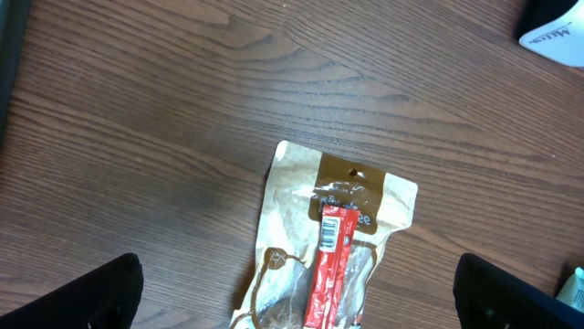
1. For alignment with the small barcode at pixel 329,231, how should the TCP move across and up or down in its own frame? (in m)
right 0.033 metres, down 0.097 metres
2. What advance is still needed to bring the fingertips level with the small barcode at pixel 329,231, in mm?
about 141 millimetres
